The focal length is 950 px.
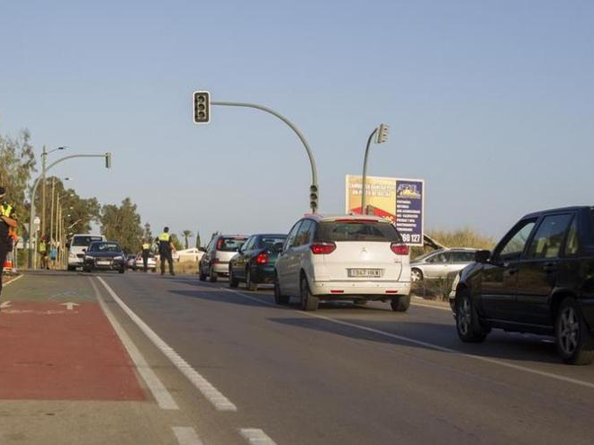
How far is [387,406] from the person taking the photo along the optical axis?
7778 millimetres

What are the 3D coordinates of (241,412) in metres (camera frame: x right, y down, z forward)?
(-0.43, 1.47, 7.38)

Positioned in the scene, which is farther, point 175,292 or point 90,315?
point 175,292

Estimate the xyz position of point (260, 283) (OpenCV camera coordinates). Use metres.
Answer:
(-0.98, 1.65, 25.62)

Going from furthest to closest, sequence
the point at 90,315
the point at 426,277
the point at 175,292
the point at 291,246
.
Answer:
the point at 426,277, the point at 175,292, the point at 291,246, the point at 90,315

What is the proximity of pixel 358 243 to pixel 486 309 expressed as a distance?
5491 millimetres

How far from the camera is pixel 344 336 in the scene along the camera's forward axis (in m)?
13.3

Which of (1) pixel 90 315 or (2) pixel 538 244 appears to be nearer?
(2) pixel 538 244

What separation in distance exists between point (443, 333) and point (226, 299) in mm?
7705

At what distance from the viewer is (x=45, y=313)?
50.8 feet

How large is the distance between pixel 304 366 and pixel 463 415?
2910 millimetres

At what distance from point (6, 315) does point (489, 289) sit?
733 cm

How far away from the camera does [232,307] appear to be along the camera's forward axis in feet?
61.0

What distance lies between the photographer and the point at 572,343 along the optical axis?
10237 millimetres

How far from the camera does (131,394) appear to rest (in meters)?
7.96

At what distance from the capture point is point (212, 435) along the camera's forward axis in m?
6.48

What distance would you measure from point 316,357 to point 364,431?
4.09 metres

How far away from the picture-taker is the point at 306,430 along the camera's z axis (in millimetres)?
6778

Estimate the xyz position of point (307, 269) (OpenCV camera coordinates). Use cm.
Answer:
(19, 87, 1768)

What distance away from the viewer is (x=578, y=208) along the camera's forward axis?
34.7ft

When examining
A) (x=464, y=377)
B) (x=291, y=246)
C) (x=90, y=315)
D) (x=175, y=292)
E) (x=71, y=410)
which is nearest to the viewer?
(x=71, y=410)

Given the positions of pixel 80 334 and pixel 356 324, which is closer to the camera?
pixel 80 334

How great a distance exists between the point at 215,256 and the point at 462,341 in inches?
743
